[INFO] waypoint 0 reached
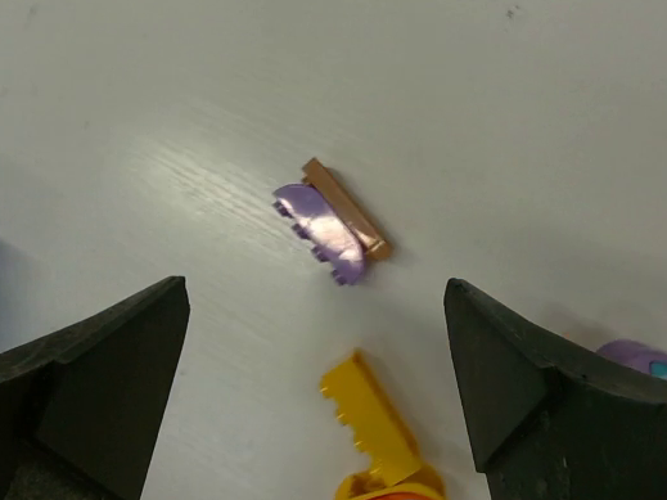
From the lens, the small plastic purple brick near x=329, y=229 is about twenty-six centimetres away.
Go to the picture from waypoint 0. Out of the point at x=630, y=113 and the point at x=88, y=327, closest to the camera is the point at x=88, y=327.
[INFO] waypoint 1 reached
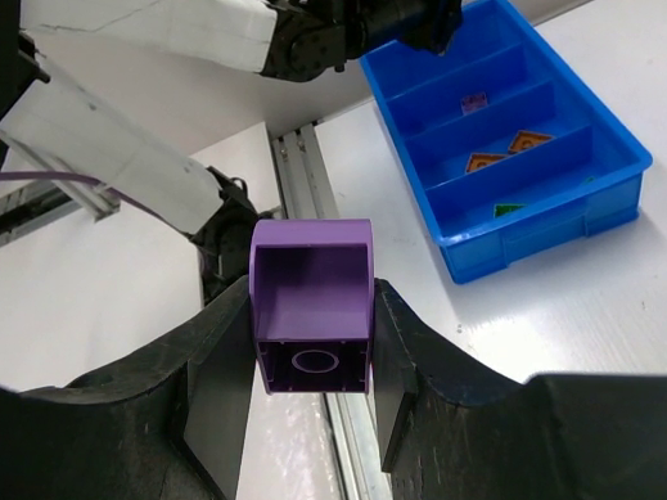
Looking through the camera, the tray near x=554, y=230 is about forty-seven centimetres away.
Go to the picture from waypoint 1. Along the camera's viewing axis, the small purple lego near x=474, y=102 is sixty-two centimetres out.
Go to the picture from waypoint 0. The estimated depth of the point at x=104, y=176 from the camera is thirty-one centimetres.
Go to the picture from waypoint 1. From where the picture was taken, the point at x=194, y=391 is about eight centimetres away.
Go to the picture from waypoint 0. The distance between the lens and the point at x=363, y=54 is twenty-nine centimetres.
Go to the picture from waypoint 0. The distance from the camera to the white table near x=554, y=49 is twenty-seven centimetres.
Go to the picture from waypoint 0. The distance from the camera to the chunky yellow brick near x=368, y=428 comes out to twenty-five centimetres.
